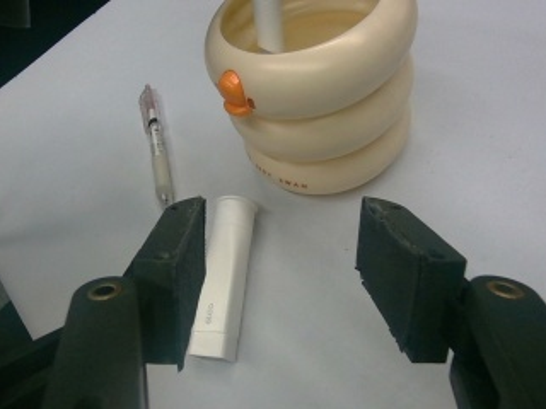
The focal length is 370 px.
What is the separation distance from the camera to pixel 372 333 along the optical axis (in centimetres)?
18.2

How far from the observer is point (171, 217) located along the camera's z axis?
93mm

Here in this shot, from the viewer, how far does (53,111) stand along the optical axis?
0.357 m

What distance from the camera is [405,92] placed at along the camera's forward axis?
0.184 m

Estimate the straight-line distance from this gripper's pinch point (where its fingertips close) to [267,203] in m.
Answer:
0.126

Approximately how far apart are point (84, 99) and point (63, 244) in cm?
16.5

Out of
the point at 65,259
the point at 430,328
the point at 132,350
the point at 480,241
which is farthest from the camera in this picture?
the point at 65,259

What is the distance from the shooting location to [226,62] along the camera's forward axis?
166 mm

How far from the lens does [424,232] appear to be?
0.083 metres

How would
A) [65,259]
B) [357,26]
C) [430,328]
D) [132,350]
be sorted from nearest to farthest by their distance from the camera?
[132,350] < [430,328] < [357,26] < [65,259]

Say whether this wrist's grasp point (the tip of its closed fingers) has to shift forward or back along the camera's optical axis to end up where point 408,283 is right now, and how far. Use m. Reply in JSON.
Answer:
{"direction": "back", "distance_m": 0.036}

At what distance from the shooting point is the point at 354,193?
226 millimetres

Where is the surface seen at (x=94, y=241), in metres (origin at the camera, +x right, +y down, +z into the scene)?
(-0.127, 0.026, 0.257)

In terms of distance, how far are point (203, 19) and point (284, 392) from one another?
352 mm

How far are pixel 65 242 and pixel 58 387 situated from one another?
0.248 metres

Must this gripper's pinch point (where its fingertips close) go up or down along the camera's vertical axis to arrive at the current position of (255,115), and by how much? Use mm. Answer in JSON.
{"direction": "up", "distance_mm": 50}

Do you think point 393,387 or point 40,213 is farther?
point 40,213

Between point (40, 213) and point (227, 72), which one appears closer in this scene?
point (227, 72)

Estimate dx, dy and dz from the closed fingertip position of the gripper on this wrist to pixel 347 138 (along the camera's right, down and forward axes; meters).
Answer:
(0.034, -0.038, 0.068)

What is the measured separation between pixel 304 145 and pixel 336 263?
0.222ft

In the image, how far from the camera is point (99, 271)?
0.794 ft

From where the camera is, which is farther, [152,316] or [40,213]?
[40,213]

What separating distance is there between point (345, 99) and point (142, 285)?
121 millimetres

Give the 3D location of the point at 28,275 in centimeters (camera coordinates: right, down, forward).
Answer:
(-17.7, 5.1, 25.6)

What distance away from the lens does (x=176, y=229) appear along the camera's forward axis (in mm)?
86

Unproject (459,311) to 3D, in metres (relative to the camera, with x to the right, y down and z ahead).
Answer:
(0.035, 0.020, 0.071)

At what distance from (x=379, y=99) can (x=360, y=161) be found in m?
0.037
